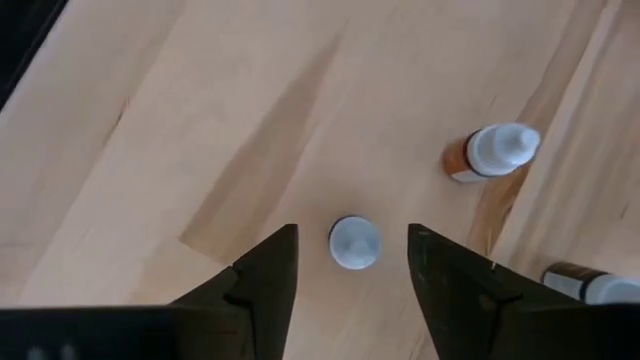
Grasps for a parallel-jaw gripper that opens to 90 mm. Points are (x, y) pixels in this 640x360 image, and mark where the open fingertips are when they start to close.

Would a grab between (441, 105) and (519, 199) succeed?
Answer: Yes

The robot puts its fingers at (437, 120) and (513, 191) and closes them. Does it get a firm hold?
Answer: Yes

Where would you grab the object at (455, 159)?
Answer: [[456, 113], [491, 204]]

